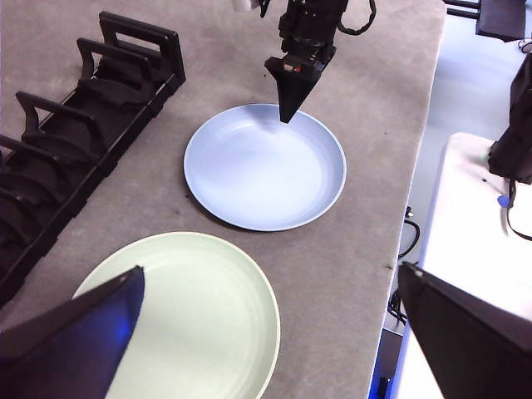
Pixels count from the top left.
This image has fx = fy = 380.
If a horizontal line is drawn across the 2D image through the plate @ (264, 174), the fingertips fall below it.
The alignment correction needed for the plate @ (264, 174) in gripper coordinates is 10 millimeters left and 65 millimeters down.
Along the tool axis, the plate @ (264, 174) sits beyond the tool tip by 346 millimeters.
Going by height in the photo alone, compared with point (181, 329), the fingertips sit higher.
